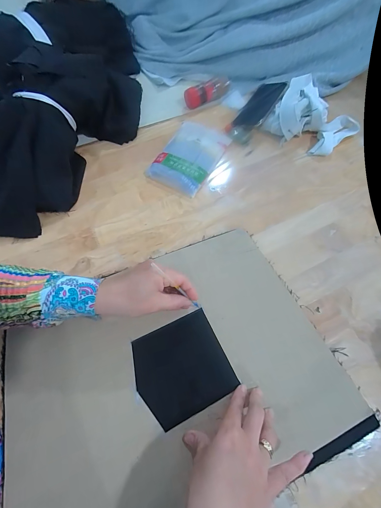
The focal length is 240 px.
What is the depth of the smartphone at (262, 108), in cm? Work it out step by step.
Opposite edges: (282, 82), (245, 128)
True span across the line of sight ≈ 13.2 cm
Span in the image = √((282 - 245)² + (128 - 82)²) = 59 px
Depth = focal length · true span / span in the image = 240 · 13.2 / 59 = 53.7 cm
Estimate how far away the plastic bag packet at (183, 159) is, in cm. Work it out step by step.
Opposite edges: (211, 128), (168, 186)
True span across the line of sight ≈ 14.9 cm
Span in the image = √((211 - 168)² + (186 - 128)²) = 72 px
Depth = focal length · true span / span in the image = 240 · 14.9 / 72 = 49.7 cm
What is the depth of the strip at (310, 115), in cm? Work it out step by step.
Opposite edges: (288, 85), (359, 132)
True span across the line of sight ≈ 18.0 cm
Span in the image = √((359 - 288)² + (132 - 85)²) = 85 px
Depth = focal length · true span / span in the image = 240 · 18.0 / 85 = 50.8 cm
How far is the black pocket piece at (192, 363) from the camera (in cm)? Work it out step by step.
Opposite edges: (158, 328), (201, 411)
True span across the line of sight ≈ 12.7 cm
Span in the image = √((201 - 158)² + (411 - 328)²) = 93 px
Depth = focal length · true span / span in the image = 240 · 12.7 / 93 = 32.8 cm
